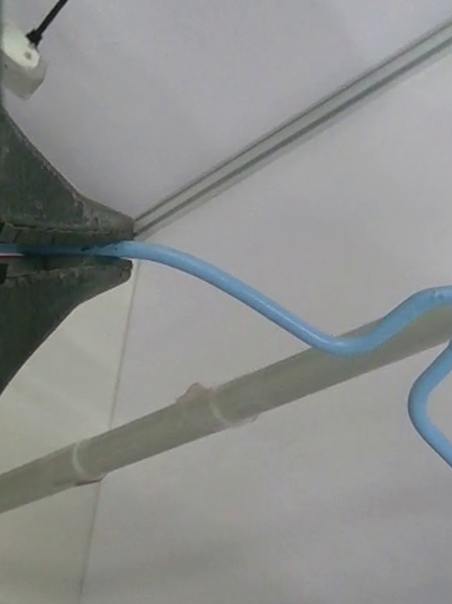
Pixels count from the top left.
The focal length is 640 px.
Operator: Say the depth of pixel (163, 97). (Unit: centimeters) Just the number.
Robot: 90.1
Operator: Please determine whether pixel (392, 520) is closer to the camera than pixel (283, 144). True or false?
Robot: True.
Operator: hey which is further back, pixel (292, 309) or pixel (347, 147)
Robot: pixel (347, 147)
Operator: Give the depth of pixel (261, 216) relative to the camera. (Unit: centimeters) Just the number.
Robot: 86.4
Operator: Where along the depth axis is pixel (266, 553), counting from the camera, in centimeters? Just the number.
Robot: 54.2
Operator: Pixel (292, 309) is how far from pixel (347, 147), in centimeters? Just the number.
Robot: 26.0
